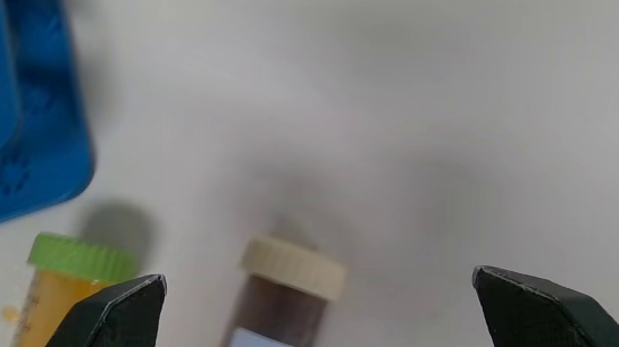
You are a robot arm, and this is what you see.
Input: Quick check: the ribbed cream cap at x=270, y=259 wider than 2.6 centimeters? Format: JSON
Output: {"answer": false}
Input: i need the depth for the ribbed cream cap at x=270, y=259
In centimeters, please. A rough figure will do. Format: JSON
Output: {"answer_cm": 14}
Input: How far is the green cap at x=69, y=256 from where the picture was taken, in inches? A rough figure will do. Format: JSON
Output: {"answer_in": 6}
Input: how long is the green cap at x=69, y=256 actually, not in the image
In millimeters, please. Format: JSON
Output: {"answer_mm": 36}
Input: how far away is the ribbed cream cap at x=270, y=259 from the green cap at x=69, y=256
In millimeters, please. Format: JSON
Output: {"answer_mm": 69}
